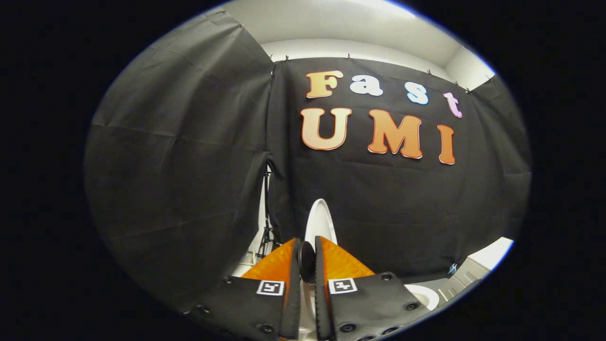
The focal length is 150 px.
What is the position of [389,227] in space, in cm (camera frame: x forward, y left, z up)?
(91.3, -56.2, -39.7)

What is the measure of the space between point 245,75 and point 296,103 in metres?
0.470

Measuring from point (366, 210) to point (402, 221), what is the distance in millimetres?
286

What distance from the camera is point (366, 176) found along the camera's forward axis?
3.096ft

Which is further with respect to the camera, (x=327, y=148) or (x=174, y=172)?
(x=327, y=148)

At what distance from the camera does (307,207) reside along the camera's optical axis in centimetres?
109.8

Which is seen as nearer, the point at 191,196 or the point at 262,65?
the point at 191,196

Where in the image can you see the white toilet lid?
(320, 222)

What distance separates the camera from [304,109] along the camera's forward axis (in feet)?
3.438

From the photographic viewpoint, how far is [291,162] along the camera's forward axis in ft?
3.723

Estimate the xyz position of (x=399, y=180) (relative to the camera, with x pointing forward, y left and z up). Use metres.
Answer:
(0.882, -0.596, -0.029)

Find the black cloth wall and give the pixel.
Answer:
(388, 199)

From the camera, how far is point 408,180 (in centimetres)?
86.4

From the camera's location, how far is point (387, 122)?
88.6 cm

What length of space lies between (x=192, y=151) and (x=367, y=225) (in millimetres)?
1111

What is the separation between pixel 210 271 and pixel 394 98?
1692mm

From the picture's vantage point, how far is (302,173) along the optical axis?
1088 mm

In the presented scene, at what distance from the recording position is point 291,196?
1.189 metres

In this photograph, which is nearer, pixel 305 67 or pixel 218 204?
pixel 218 204
